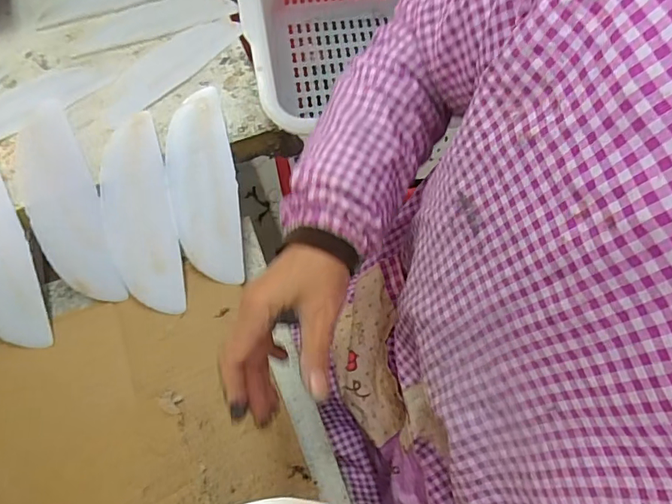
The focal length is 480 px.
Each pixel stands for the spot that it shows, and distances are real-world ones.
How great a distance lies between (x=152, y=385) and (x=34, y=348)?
13.5 cm

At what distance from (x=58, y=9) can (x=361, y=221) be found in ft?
1.93

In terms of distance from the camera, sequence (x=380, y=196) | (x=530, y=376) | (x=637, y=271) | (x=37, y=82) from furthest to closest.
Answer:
(x=37, y=82) > (x=380, y=196) > (x=530, y=376) > (x=637, y=271)

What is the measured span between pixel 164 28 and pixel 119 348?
0.42 meters

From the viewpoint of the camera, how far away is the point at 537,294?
0.24 metres

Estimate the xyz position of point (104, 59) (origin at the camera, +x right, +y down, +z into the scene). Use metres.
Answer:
(-0.296, -0.245, 0.610)

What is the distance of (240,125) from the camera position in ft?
1.79

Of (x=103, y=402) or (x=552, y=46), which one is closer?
(x=552, y=46)

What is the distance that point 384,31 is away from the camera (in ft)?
1.31

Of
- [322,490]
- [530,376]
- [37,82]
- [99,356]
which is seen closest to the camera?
[530,376]

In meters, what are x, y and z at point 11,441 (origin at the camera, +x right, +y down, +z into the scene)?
(-0.302, 0.176, 0.446)

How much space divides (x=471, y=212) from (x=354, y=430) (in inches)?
14.78

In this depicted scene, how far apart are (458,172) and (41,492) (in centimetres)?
44.1

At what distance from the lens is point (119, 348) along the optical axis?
0.49m

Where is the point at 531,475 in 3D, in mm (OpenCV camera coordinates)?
(112, 128, 278)

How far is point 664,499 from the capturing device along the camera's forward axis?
20.3cm

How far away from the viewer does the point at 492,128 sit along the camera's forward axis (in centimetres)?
26.6

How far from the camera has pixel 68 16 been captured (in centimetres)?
64.0

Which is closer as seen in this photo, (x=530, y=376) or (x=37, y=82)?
(x=530, y=376)

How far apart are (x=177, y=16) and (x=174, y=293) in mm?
387

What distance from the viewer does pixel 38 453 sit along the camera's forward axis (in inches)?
17.29

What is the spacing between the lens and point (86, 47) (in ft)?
2.02

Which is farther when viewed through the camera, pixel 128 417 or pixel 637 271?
pixel 128 417
